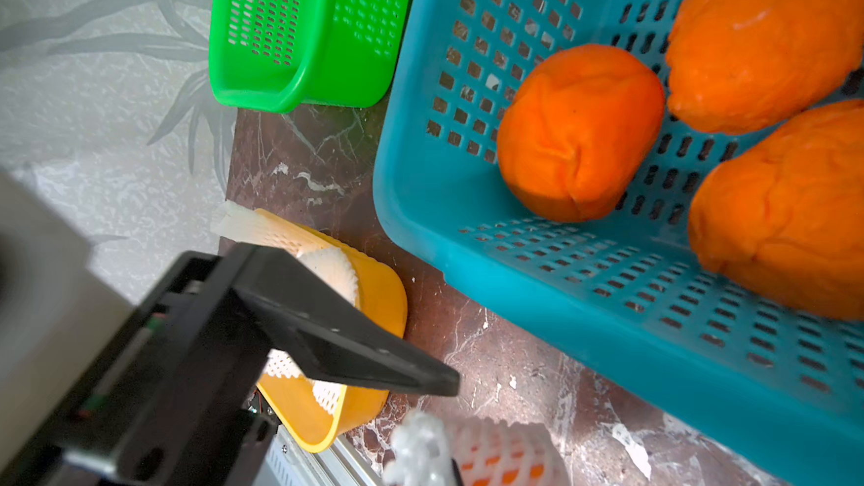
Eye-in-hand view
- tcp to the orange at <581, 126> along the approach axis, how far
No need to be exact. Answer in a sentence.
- To be level with the orange at <581, 126>, the gripper must still advance 3 inches.
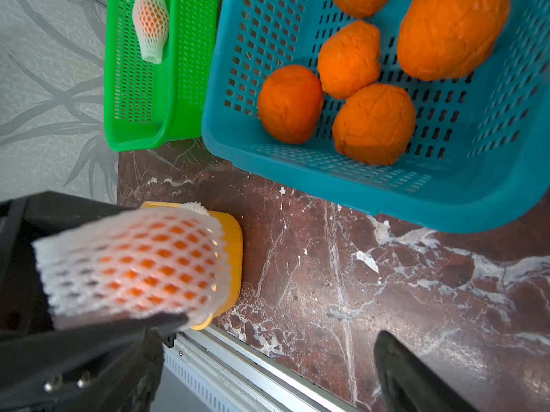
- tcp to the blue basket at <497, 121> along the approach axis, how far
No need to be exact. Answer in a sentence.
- To be level with the blue basket at <497, 121>, the gripper must still advance 4 inches.
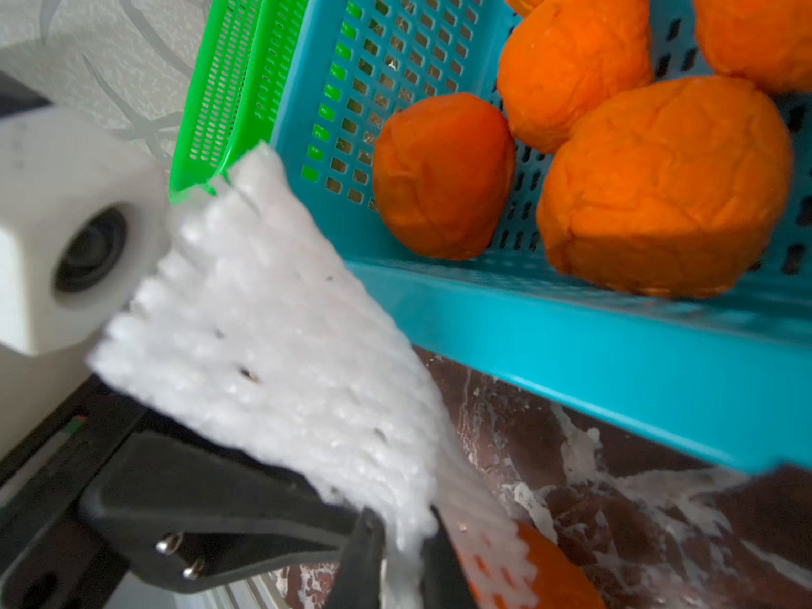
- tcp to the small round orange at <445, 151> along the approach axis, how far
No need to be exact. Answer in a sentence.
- To be level with the small round orange at <445, 151>, the gripper must still advance 4 inches.
